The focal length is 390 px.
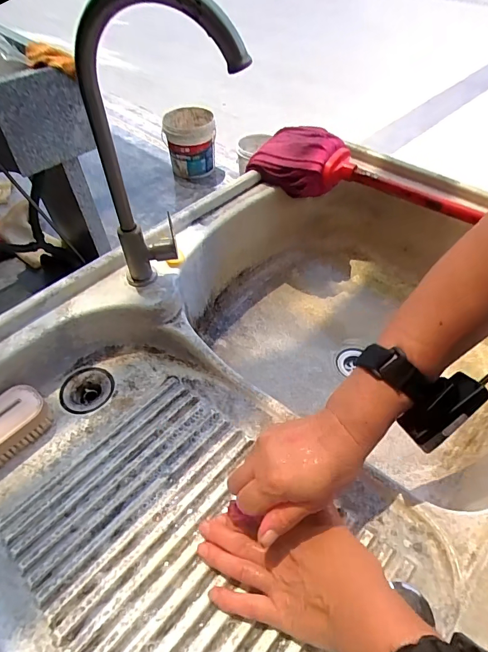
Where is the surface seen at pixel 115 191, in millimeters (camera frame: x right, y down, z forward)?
(-144, -151, 436)

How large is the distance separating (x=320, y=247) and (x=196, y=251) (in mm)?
344

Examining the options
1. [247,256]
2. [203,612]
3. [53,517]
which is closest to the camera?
[203,612]

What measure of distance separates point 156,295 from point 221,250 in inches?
7.22

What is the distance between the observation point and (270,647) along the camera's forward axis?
0.298 m

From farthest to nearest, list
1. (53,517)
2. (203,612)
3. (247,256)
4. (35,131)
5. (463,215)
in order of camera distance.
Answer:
(35,131), (247,256), (463,215), (53,517), (203,612)

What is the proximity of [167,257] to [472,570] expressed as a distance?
455mm

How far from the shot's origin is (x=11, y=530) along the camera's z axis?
38.5cm

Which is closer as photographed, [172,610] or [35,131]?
[172,610]

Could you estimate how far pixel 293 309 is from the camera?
0.756m

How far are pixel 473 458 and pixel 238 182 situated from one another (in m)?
0.550

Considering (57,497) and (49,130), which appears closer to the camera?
(57,497)

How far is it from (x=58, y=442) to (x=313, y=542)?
31.8 cm

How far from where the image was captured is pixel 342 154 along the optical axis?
2.230ft

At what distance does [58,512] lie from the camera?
39.3 cm

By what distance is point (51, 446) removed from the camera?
0.454 metres

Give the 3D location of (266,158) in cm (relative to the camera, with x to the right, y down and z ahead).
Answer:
(3.8, -29.1, 68.2)

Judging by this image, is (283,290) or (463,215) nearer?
(463,215)

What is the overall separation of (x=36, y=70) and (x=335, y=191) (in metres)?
0.914

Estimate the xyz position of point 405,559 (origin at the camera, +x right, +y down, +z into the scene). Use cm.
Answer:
(14.2, 20.4, 33.4)

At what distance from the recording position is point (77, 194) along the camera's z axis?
1.348 meters

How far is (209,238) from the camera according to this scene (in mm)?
601

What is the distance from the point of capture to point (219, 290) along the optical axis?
27.28 inches
